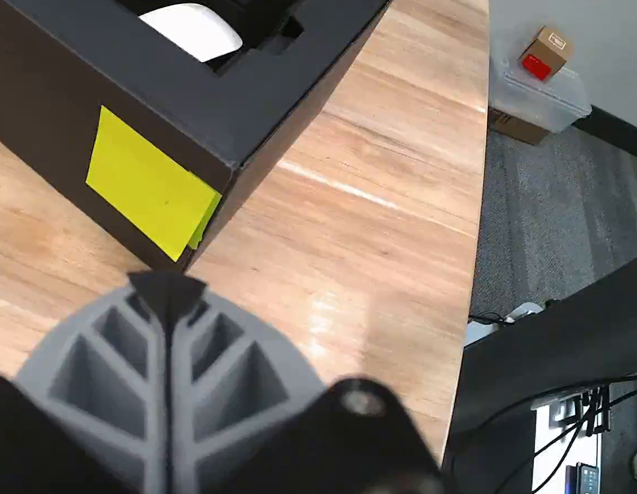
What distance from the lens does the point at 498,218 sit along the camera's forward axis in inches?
65.54

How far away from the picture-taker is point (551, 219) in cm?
175.7

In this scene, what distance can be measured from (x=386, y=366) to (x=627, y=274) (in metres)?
0.388

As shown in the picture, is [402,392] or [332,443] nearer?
[332,443]

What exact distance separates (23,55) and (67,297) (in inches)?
6.31

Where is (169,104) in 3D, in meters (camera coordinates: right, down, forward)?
(-0.072, -0.070, 0.262)

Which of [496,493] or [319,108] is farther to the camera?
[496,493]

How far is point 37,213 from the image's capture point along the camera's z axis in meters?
0.353

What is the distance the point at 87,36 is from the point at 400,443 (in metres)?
0.262

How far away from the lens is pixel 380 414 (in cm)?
8.3

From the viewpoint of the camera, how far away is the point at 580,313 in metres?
0.709

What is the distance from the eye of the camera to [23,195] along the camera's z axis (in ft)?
1.156

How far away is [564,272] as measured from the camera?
1670 mm

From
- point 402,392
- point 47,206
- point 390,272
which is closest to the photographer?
point 47,206

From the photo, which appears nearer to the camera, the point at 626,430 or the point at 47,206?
the point at 47,206

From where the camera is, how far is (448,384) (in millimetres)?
434

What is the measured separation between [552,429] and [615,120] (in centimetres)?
141.5

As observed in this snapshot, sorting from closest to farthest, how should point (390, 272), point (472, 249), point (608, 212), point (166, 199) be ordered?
point (166, 199) → point (390, 272) → point (472, 249) → point (608, 212)

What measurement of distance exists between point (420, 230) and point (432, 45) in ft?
0.844

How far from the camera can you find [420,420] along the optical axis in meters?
0.412

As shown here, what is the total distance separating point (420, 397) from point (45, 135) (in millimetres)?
317

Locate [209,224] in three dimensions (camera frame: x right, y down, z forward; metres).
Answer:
(-0.058, -0.011, 0.305)

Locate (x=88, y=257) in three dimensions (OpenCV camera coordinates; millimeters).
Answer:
(-153, 12, 357)
